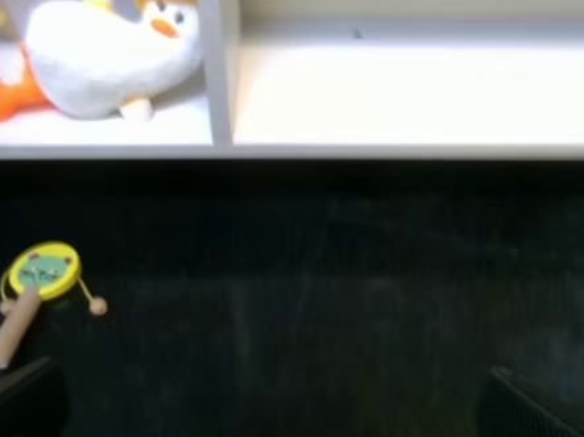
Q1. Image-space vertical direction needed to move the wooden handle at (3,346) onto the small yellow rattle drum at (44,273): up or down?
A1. Up.

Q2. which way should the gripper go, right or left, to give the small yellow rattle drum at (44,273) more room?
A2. Right.

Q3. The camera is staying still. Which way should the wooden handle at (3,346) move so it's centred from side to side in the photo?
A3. Right.

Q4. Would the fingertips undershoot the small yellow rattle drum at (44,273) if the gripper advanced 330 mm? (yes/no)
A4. No.

